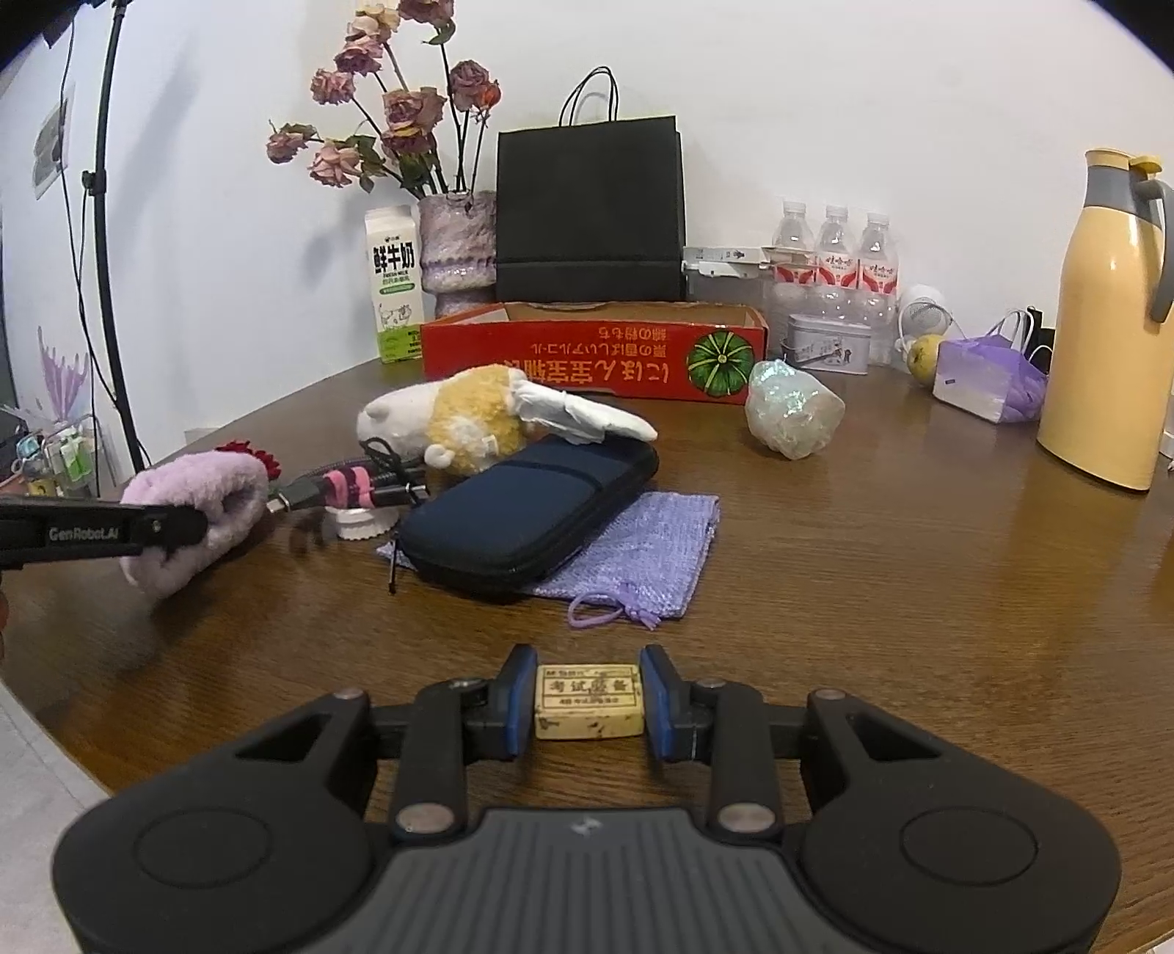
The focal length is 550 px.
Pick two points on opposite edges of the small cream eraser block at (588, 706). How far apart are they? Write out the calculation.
True span: about 2.1 cm
Opposite edges: (588, 663), (589, 740)
Apparent span = sqrt((589 - 588)^2 + (740 - 663)^2) = 77 px
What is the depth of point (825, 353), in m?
0.603
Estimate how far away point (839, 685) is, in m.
0.164
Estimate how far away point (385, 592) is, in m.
0.220
